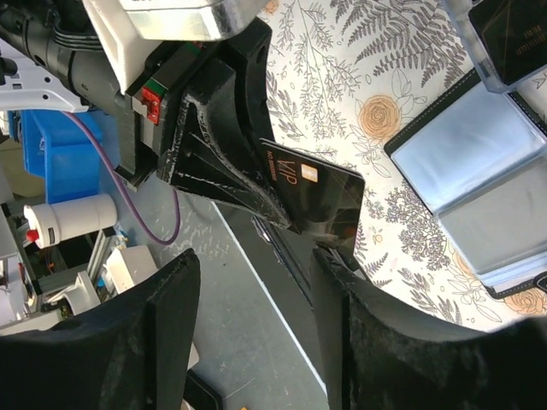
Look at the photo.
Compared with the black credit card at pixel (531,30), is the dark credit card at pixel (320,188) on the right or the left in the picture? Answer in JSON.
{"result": "left"}
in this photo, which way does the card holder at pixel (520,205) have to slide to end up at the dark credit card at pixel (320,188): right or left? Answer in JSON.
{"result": "left"}
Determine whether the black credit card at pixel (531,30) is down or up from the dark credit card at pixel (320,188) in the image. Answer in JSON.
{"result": "up"}
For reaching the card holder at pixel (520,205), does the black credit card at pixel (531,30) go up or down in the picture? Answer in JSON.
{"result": "down"}
